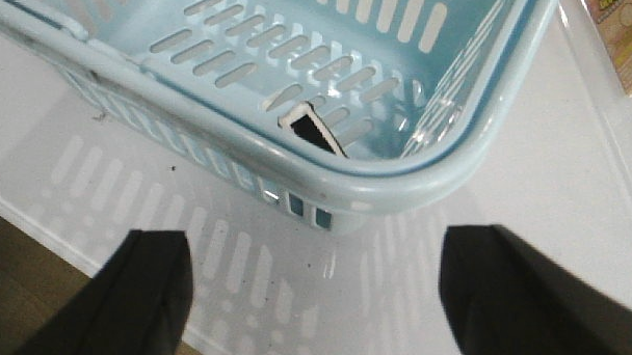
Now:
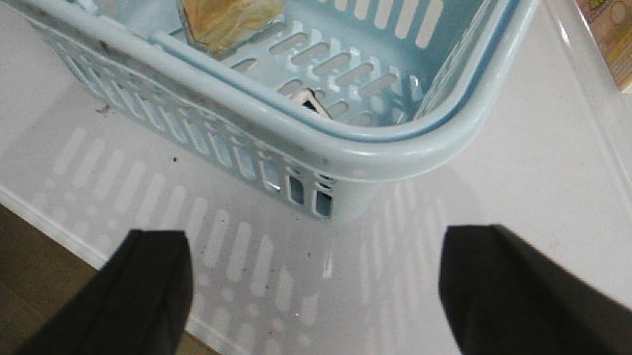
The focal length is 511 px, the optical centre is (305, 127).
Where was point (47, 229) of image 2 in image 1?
[45, 241]
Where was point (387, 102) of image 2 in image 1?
[389, 107]
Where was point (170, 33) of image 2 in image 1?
[168, 36]
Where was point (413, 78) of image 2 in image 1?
[416, 83]
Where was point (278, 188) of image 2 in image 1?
[277, 198]
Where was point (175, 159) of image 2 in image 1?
[173, 168]
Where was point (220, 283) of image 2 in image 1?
[220, 295]
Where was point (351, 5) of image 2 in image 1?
[353, 8]
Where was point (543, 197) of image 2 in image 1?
[546, 206]
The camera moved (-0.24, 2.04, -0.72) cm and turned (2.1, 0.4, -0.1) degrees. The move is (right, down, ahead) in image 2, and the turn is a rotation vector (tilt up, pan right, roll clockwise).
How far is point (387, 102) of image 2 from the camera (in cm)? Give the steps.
Match in image 1: (389, 107)
Lens distortion: small
Corrected for the turn = (389, 107) rotated by (-2.1, -0.4, 0.1) degrees = (385, 126)
Shift in y = 126 - 102 = 24 px
Pixels from centre = 126 - 127 = -1 px
Depth = (focal length · move down - pixels from centre · move ahead) / shift = (511 · 2.04 - (-1) · (-0.72)) / 24 = (1042.44 - 0.72) / 24 = 1041.72 / 24 = 43.4 cm
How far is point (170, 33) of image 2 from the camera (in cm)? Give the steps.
Match in image 1: (168, 36)
Lens distortion: small
Corrected for the turn = (168, 36) rotated by (-2.1, -0.4, 0.1) degrees = (165, 55)
Shift in y = 55 - 33 = 22 px
Pixels from centre = 55 - 127 = -72 px
Depth = (focal length · move down - pixels from centre · move ahead) / shift = (511 · 2.04 - (-72) · (-0.72)) / 22 = (1042.44 - 51.84) / 22 = 990.6 / 22 = 45.0 cm
